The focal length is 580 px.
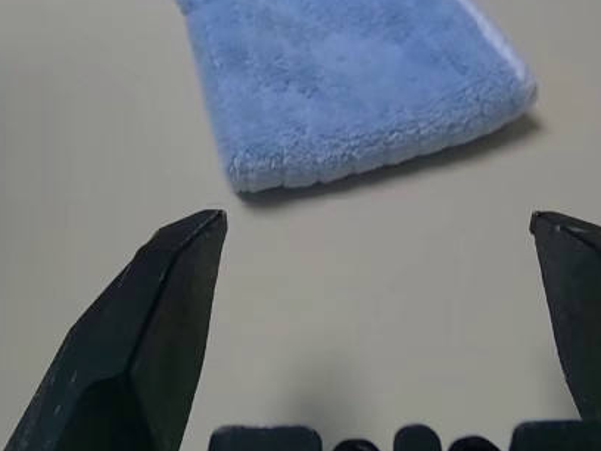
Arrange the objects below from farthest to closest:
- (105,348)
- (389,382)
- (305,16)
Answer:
1. (305,16)
2. (389,382)
3. (105,348)

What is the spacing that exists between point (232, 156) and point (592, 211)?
0.406 feet

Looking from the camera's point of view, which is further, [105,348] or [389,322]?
[389,322]

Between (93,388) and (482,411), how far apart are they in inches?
4.51

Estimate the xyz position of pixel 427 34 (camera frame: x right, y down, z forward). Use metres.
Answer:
(0.053, -0.079, 0.234)

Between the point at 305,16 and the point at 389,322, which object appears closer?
the point at 389,322

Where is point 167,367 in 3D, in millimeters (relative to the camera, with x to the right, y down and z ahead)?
(-20, 22, 91)

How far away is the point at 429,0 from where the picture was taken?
24.8 centimetres

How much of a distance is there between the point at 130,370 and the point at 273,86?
0.163 meters

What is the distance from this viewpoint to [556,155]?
0.206 meters

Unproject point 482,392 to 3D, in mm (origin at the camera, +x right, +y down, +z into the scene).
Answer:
(50, 45, 160)

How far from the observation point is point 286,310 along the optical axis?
17.7cm

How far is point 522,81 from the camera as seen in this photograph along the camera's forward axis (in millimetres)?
214

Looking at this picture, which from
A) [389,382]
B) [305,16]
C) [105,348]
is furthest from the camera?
[305,16]

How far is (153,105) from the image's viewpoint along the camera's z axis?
0.770 feet

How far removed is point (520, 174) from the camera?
0.665 ft

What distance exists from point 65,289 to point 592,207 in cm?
17.5

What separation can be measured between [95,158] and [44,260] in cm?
4.5

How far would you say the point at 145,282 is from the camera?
3.65 inches

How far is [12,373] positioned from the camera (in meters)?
0.171

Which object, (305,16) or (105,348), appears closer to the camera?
(105,348)

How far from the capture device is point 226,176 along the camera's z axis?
0.683 feet

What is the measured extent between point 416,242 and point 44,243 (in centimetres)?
12.3
